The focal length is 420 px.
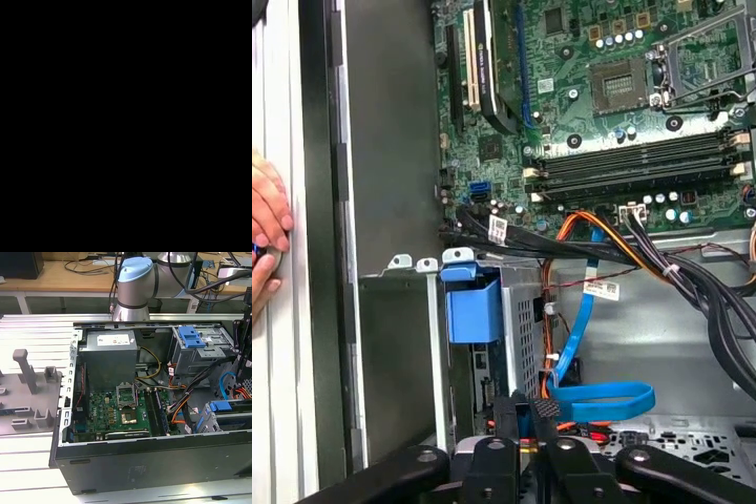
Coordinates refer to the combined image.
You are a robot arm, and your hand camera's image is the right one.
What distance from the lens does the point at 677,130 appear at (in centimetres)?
31.5

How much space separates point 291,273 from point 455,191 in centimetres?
22.4

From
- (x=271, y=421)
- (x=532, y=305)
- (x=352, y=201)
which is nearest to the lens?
(x=352, y=201)

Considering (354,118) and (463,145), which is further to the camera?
(463,145)

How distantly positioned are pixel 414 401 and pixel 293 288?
0.240m

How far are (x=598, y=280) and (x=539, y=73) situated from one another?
0.616ft

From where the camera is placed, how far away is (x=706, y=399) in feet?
1.034

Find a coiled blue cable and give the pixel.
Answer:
(605, 399)

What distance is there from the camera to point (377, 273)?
0.247 m

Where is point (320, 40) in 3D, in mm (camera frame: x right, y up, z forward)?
(-102, 117, 228)

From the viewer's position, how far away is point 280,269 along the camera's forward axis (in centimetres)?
46.1

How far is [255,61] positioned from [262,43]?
0.073 feet

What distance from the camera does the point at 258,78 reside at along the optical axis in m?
0.490

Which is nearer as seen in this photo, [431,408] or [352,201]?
[352,201]

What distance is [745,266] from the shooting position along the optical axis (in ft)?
0.990

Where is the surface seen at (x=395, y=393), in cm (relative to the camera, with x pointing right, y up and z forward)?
(-7.3, -9.5, 27.6)

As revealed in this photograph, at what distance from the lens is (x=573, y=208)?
316 millimetres

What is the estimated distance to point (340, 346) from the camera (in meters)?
0.216
